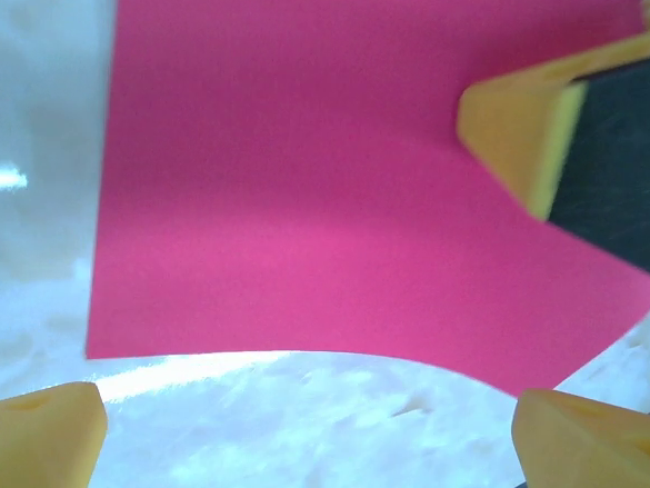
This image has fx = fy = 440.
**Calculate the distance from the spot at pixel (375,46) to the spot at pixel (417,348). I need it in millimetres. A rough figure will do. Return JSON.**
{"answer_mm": 139}

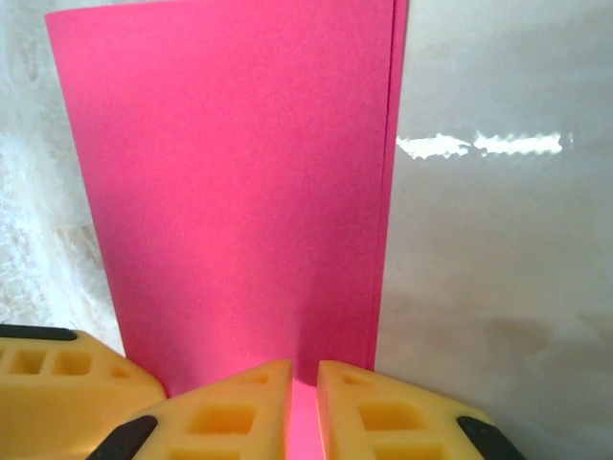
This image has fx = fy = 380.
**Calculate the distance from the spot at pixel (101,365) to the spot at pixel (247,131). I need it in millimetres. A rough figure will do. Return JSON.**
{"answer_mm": 88}

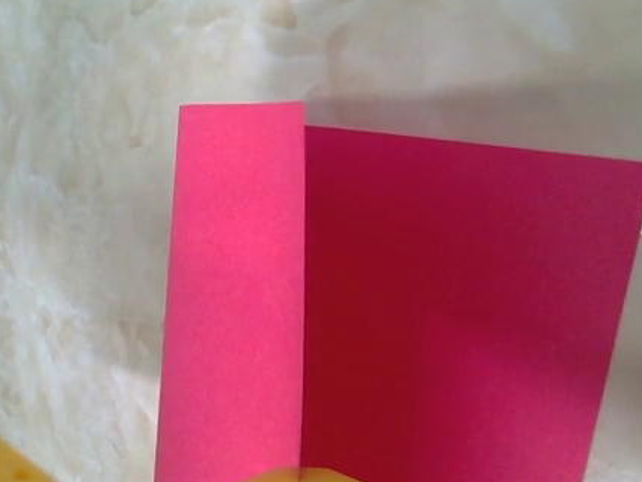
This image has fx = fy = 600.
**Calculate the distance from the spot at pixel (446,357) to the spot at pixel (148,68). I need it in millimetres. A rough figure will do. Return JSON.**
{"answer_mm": 142}

